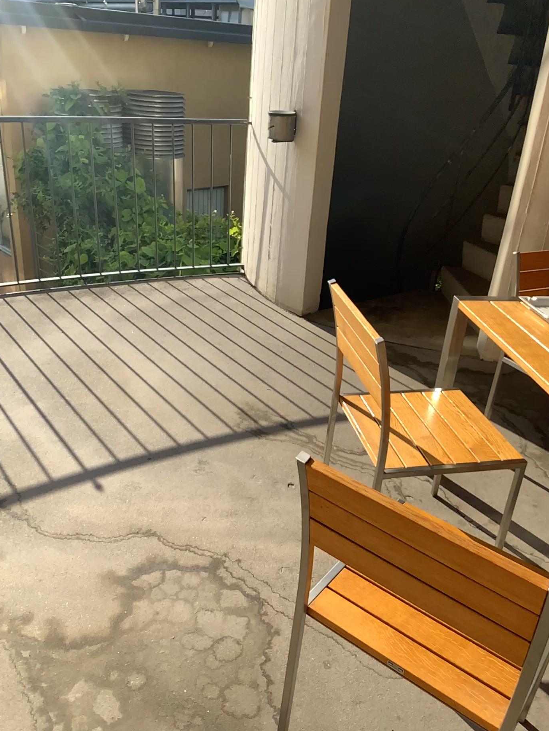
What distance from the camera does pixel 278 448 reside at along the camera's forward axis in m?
2.64

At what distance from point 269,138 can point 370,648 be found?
3.25 meters

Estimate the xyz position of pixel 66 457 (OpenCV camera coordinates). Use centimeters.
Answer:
(-80, 35, 246)

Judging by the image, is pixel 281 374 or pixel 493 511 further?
pixel 281 374

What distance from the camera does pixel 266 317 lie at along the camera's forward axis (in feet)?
12.6

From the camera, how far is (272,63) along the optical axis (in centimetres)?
366

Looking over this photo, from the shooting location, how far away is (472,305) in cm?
217

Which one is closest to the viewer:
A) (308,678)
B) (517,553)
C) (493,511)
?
(308,678)

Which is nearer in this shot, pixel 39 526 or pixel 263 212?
pixel 39 526

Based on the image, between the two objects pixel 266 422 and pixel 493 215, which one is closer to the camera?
pixel 266 422

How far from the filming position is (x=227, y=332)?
3619 millimetres

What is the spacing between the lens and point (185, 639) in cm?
176

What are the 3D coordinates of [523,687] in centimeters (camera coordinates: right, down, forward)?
(42, 54, 107)

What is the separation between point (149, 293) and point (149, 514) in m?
2.15

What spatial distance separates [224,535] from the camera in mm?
2142

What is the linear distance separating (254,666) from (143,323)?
2307 millimetres

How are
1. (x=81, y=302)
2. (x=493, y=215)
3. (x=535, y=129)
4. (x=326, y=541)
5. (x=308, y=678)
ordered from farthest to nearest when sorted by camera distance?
(x=493, y=215) > (x=81, y=302) > (x=535, y=129) > (x=308, y=678) > (x=326, y=541)

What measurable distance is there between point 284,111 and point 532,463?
2.33m

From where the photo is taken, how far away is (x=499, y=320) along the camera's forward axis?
208 cm

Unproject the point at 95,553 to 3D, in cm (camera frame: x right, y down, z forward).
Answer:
(-56, 59, 202)

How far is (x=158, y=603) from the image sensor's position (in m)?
1.86

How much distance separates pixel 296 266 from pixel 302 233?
21cm

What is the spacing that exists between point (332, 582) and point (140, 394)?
5.61 ft
